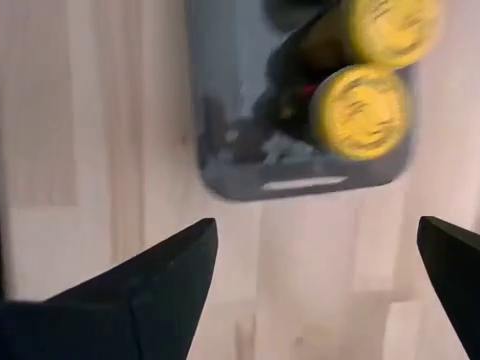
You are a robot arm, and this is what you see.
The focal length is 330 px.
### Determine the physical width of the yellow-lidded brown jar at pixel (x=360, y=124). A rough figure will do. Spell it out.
Fifty-one millimetres.

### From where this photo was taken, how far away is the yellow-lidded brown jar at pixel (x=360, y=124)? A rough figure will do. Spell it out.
One hundred sixty-three millimetres.

